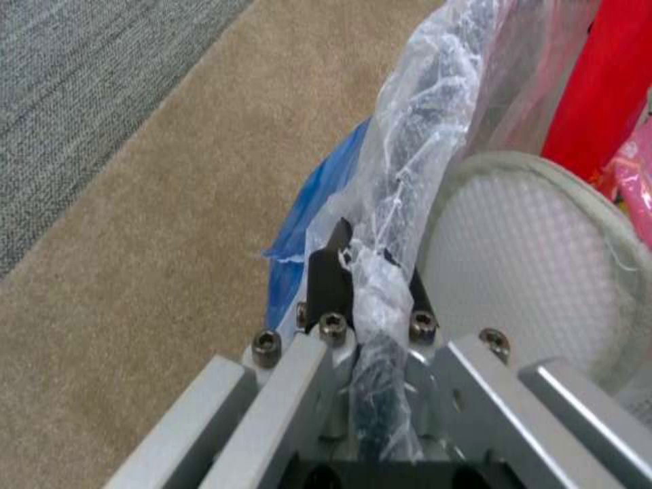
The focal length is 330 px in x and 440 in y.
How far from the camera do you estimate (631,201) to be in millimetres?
108

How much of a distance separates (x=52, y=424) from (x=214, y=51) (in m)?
0.395

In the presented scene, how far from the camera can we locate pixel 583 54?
0.350 ft

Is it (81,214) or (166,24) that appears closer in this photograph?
(81,214)

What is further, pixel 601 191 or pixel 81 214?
pixel 81 214

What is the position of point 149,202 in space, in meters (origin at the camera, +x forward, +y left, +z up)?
(0.379, 0.202, 0.038)

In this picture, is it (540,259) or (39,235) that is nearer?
(540,259)

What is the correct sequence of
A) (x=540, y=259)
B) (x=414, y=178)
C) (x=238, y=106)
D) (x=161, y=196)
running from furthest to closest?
(x=238, y=106), (x=161, y=196), (x=540, y=259), (x=414, y=178)

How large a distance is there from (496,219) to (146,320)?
32.8cm

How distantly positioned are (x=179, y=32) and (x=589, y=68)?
20.35 inches

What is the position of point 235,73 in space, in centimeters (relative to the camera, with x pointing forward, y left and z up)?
(48.3, 13.3, 19.1)

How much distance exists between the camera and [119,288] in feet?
1.108

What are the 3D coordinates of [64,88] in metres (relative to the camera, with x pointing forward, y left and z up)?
(0.398, 0.318, 0.144)

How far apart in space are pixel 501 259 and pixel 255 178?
0.345 meters

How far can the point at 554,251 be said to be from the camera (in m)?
0.122

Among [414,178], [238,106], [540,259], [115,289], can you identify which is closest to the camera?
[414,178]

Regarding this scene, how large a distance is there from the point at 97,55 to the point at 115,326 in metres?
0.282

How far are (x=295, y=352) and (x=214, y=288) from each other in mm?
308

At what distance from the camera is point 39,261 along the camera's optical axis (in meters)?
0.324

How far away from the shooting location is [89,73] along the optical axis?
1.363ft

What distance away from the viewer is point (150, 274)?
35.2 centimetres

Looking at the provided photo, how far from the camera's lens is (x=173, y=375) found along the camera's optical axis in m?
0.325

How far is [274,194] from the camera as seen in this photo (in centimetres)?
43.1
